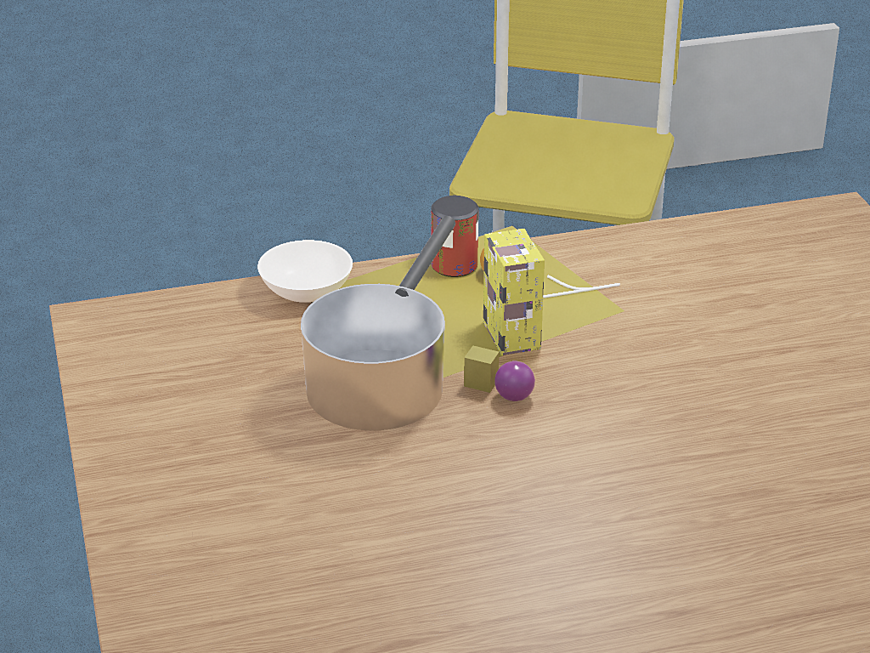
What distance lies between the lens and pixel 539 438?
7.686 ft

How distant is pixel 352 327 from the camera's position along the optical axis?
97.84 inches

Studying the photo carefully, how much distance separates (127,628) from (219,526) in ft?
0.678

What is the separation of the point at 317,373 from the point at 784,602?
0.699m

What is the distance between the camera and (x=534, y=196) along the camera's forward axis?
366.5 centimetres

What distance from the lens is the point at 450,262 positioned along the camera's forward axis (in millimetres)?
2669

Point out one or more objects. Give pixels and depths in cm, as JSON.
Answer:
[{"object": "bowl", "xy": [305, 269], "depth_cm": 268.8}, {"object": "box", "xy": [513, 291], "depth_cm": 245.0}]

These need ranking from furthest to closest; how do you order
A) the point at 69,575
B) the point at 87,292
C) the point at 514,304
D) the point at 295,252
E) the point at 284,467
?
1. the point at 87,292
2. the point at 69,575
3. the point at 295,252
4. the point at 514,304
5. the point at 284,467

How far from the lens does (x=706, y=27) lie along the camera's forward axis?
552.1 cm

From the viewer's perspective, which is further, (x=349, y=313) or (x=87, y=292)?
(x=87, y=292)

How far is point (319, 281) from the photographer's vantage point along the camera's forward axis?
266.9cm

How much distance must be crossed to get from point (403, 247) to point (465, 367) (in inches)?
77.95

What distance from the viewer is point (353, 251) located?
436.6 centimetres

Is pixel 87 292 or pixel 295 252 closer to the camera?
pixel 295 252

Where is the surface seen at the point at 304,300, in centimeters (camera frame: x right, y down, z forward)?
(-19.8, -3.9, 259.8)

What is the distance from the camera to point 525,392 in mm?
2386

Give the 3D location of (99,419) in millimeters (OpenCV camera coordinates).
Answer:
(-466, 129, 2379)

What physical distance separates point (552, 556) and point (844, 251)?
0.895 meters
